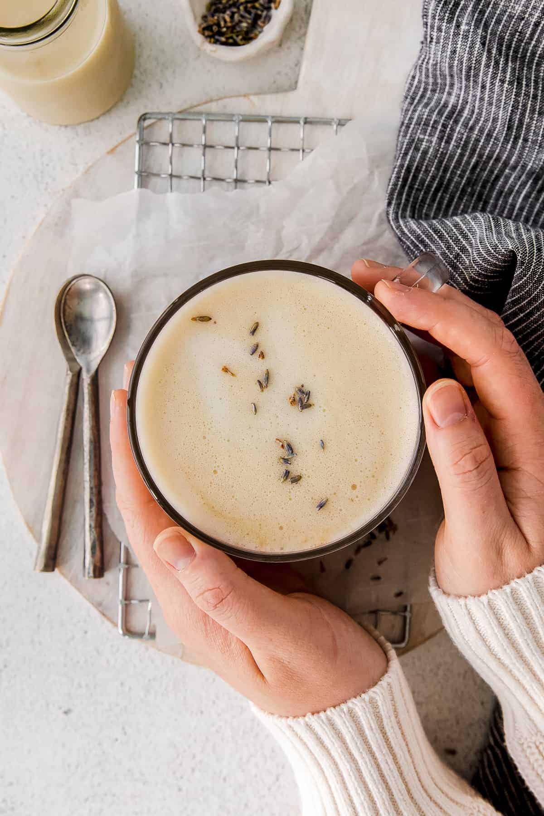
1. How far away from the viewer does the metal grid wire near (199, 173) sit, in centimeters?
35.6 cm
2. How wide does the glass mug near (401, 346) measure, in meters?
0.097 m
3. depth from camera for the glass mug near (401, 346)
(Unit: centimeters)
29.0 cm
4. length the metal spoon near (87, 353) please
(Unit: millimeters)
117 mm
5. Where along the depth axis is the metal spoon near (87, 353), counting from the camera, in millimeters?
347 mm
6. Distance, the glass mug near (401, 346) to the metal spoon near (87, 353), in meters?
0.127 m
